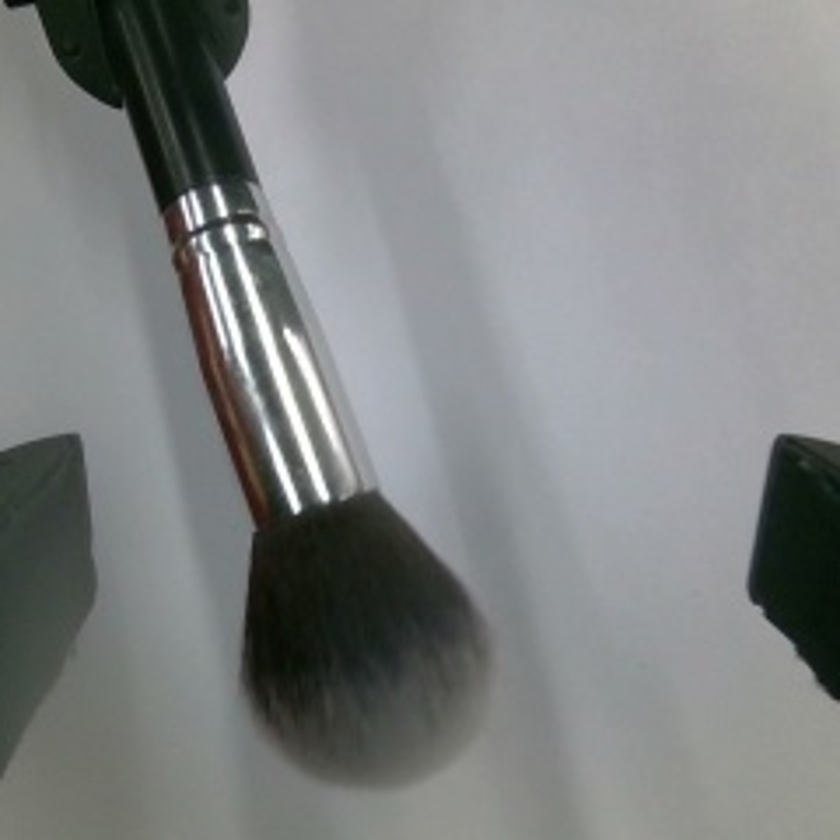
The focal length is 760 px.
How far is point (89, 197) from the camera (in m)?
0.199
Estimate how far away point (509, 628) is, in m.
0.172
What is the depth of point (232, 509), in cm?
18.0
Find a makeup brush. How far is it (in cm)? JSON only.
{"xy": [365, 631], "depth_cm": 9.5}
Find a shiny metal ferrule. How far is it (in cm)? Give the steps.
Pixel: (285, 411)
Opposite edges: (203, 186), (316, 506)
Span in pixels = √((316 − 203)² + (506 − 186)²) = 339 px
Actual span ≈ 4.8 cm
Distance from the camera = focal length × actual span ÷ span in pixels = 760 × 4.8 ÷ 339 = 10.8 cm
